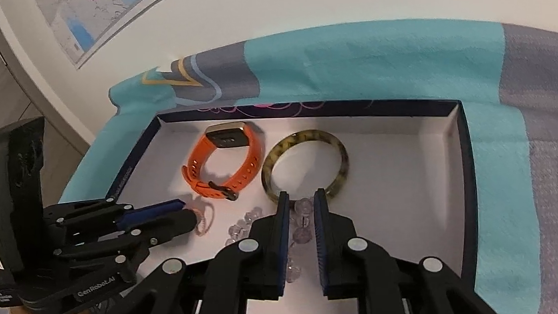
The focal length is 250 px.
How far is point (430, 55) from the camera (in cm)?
17.6
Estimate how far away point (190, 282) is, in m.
0.063
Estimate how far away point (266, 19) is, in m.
0.231
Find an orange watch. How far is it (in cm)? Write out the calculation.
Pixel: (233, 134)
Edge pixels: (202, 196), (248, 125)
Size in the image = sqrt((248 - 202)^2 + (196 - 125)^2) = 85 px
Physical size ≈ 6.6 cm
Depth = focal length * physical size / size in the image = 250 * 6.6 / 85 = 19.4 cm
